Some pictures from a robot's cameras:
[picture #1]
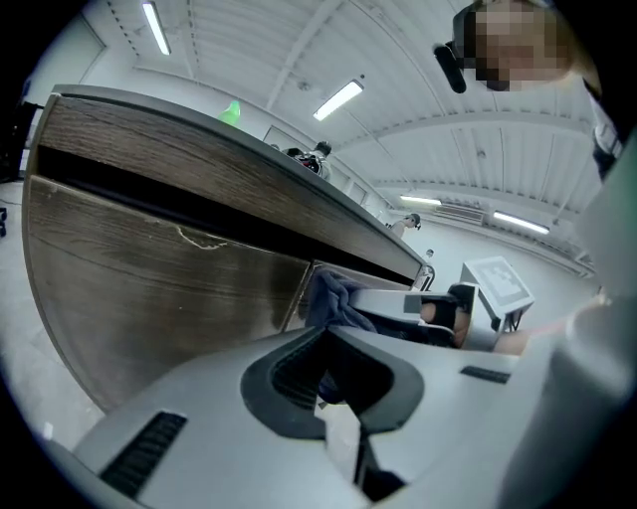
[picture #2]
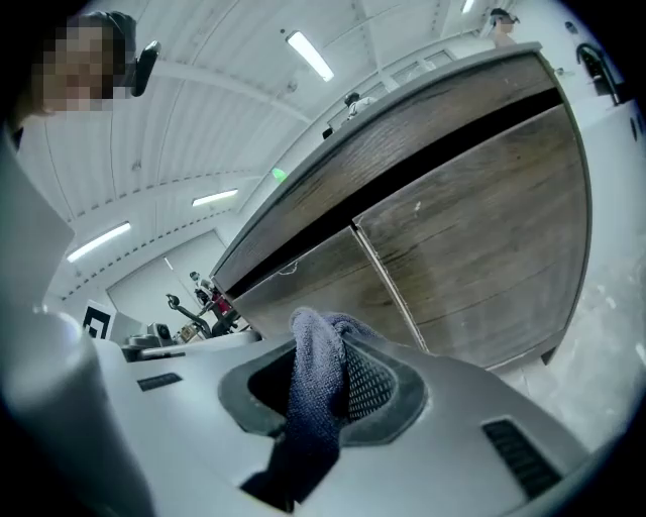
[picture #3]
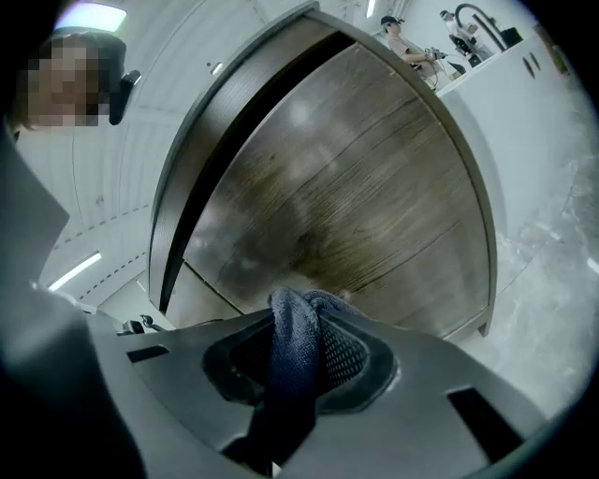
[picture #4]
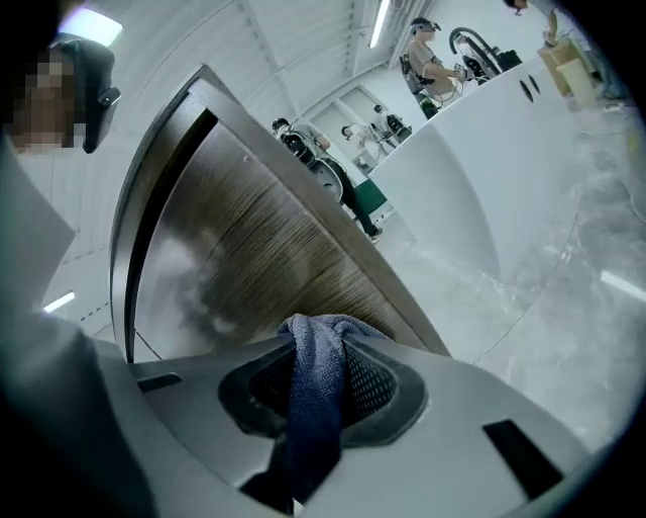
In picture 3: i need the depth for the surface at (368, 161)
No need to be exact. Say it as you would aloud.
one hundred eight millimetres
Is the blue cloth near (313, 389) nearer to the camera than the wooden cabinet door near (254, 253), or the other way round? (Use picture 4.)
the blue cloth
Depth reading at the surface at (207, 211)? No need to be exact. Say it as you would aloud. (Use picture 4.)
one hundred eight millimetres
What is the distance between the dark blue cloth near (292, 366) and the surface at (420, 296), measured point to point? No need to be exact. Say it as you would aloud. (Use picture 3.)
one hundred seventy-nine millimetres
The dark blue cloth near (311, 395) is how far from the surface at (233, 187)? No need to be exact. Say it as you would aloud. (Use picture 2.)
four thousand five hundred twenty millimetres
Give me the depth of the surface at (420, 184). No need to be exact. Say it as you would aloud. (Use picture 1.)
three thousand one hundred seventy-four millimetres
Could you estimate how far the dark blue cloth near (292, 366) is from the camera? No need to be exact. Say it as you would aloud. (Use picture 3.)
seventy-two millimetres
